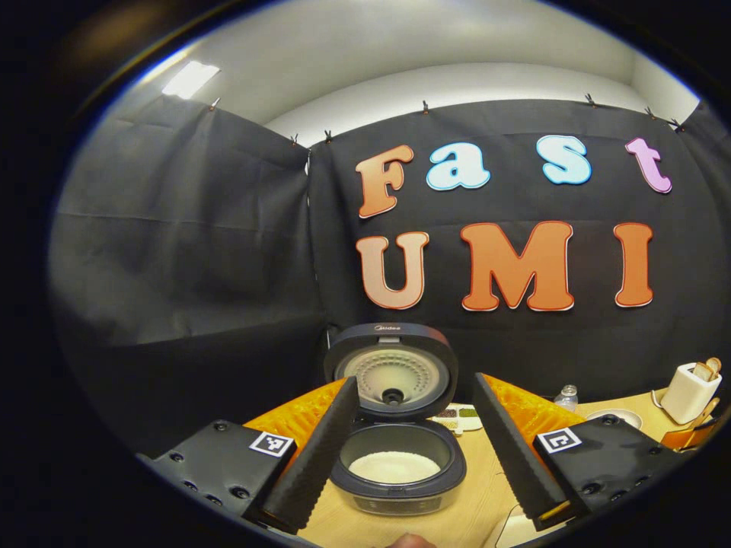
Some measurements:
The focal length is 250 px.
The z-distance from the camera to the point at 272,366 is 84.1 centimetres.
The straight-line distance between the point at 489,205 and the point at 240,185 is 96.3 centimetres.
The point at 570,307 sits 53.0 centimetres from the camera.
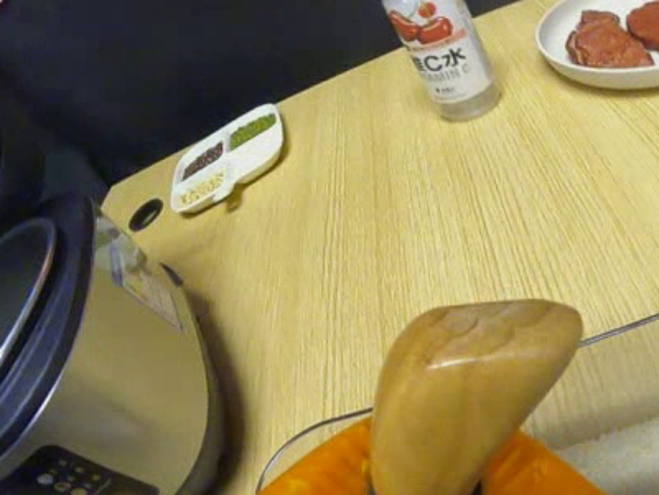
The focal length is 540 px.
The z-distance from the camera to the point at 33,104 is 73.2 centimetres.
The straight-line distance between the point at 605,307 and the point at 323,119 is 41.8 centimetres.
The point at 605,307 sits 25.6 centimetres from the camera.
